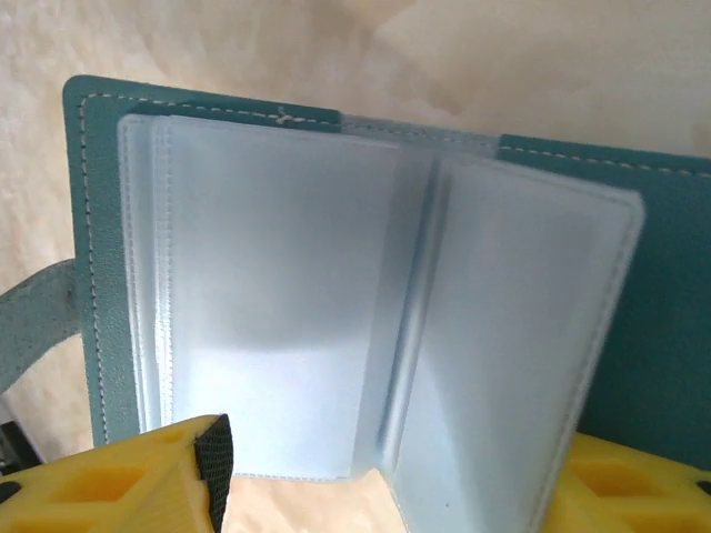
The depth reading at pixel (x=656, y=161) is 0.080m.
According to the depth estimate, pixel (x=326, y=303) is 0.101m from the camera.
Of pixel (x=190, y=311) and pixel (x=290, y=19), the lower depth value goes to pixel (x=190, y=311).
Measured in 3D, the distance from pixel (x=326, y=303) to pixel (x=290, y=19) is 0.089m.
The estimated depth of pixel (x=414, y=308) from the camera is 0.102m.
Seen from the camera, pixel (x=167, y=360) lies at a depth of 0.107m.
